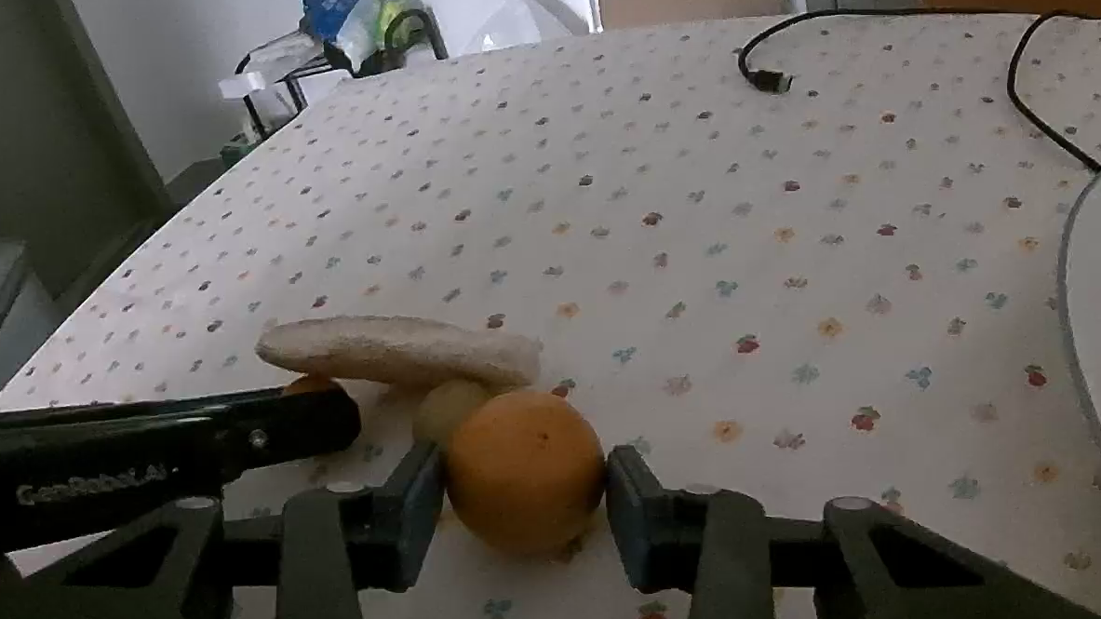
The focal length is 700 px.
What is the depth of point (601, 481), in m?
0.139
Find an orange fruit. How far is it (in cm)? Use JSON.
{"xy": [525, 464], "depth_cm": 13.5}
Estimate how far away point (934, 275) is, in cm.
19.4
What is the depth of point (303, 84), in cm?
207.2
